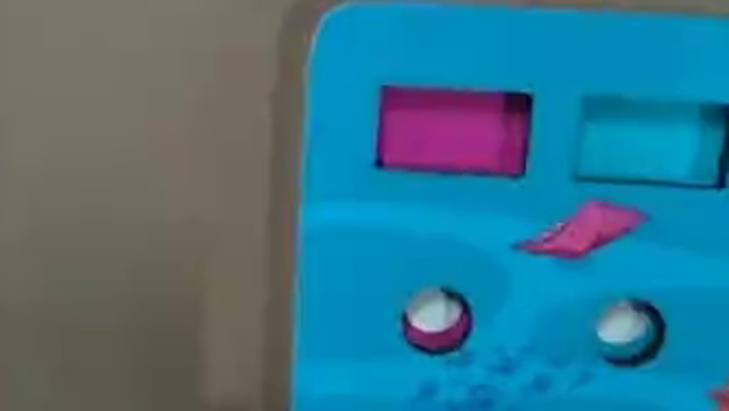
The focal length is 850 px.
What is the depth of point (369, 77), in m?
0.134
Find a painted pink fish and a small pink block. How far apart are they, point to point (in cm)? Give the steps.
Painted pink fish: at (601, 221), depth ~ 13.8 cm
Small pink block: at (450, 132), depth ~ 13.7 cm
Difference across the image ~ 2.9 cm
Depth difference = 13.8 - 13.7 = 0.1 cm
Total distance = sqrt(difference across the image**2 + depth difference**2) = sqrt(2.9**2 + 0.1**2) = 2.9 cm
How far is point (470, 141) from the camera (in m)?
0.137
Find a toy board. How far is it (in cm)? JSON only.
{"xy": [640, 329], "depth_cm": 14.4}
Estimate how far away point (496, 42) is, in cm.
13.3
